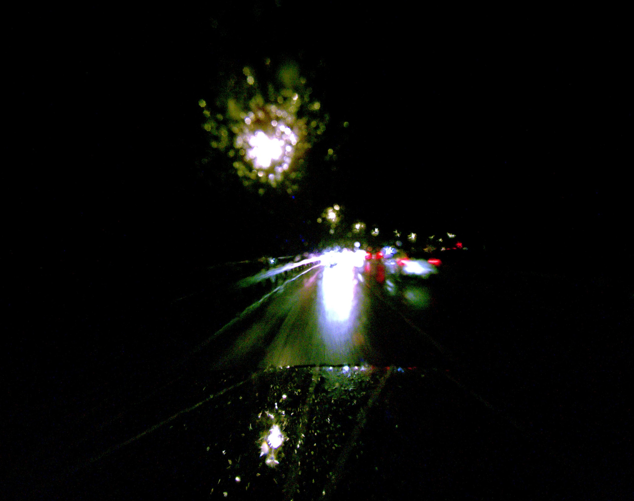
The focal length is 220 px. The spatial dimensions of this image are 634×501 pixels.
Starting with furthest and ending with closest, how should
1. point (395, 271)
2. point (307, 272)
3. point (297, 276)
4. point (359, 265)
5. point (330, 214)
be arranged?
point (330, 214)
point (359, 265)
point (307, 272)
point (297, 276)
point (395, 271)

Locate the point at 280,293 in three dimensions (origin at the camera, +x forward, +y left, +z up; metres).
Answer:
(8.93, 1.50, -1.63)

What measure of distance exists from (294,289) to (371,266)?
1403 cm

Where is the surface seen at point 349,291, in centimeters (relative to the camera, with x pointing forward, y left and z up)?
(910, -128, -158)

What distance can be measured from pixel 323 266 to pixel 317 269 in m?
2.82

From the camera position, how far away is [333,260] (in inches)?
889

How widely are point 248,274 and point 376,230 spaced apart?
43.8ft

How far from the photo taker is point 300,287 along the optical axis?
1043cm

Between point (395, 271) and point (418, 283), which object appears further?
point (395, 271)

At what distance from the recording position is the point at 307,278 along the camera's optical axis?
537 inches

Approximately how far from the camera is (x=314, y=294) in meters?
8.70

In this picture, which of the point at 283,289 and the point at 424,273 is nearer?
the point at 424,273

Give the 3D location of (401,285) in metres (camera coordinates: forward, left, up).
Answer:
(10.01, -3.73, -1.44)

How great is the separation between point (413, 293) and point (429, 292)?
2.06 feet

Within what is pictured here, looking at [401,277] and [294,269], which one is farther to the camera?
[294,269]

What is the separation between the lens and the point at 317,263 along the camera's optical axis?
26.4 m

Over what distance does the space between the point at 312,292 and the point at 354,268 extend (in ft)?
34.5

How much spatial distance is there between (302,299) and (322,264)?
661 inches

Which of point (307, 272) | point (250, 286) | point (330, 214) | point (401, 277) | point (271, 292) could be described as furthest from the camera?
point (330, 214)

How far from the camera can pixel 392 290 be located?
30.3 ft

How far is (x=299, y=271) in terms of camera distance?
56.8 feet

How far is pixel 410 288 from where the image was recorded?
9291 millimetres

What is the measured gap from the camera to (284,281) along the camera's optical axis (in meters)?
12.0
